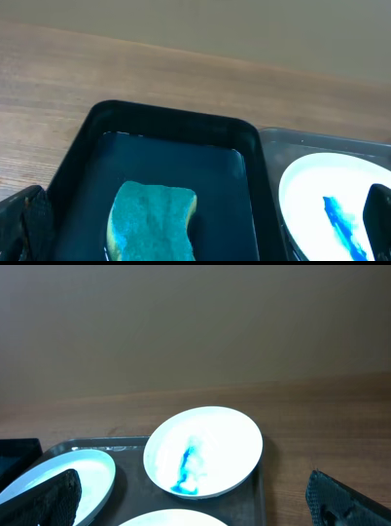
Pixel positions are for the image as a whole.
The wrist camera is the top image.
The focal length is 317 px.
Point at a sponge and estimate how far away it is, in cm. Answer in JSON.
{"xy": [151, 221], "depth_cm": 24.1}
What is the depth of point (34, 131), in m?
0.345
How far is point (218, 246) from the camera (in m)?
0.265
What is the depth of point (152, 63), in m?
0.538
